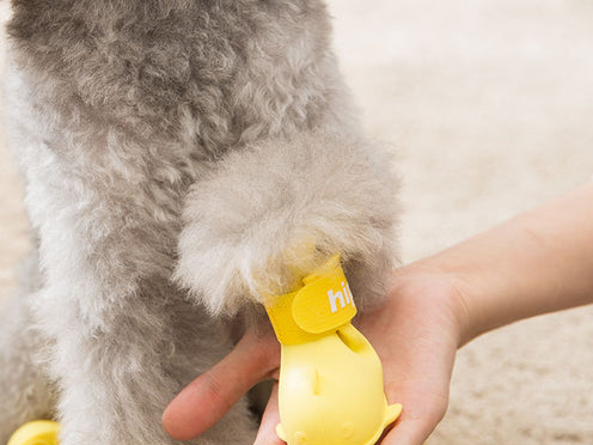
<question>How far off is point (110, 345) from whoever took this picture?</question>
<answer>approx. 24.8 inches</answer>
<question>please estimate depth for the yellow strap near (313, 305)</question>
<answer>approx. 24.0 inches</answer>
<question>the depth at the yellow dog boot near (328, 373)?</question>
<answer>approx. 23.9 inches</answer>
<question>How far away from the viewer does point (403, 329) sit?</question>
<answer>approx. 27.2 inches</answer>
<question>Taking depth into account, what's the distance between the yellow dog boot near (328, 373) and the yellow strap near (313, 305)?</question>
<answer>approx. 1.2 inches</answer>
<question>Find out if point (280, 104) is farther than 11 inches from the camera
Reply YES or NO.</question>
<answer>YES</answer>
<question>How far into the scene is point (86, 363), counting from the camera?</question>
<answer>approx. 24.9 inches</answer>
